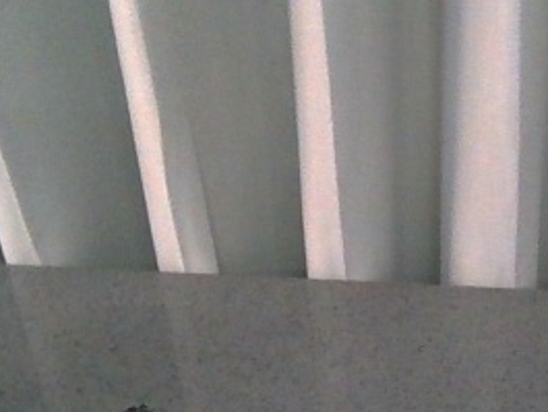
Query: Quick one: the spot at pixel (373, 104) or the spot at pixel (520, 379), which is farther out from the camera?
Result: The spot at pixel (373, 104).
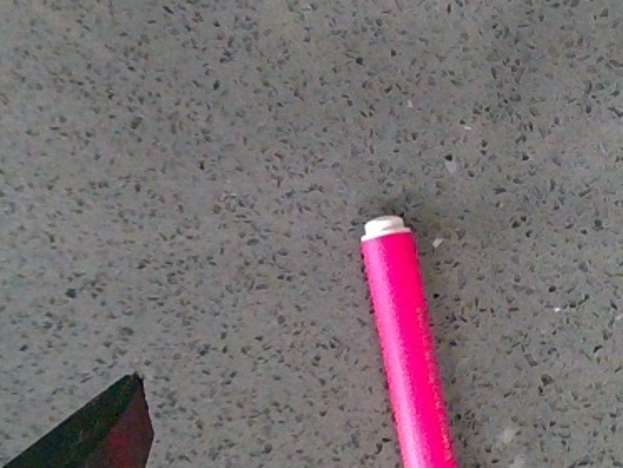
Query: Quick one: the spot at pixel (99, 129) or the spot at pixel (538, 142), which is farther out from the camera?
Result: The spot at pixel (99, 129).
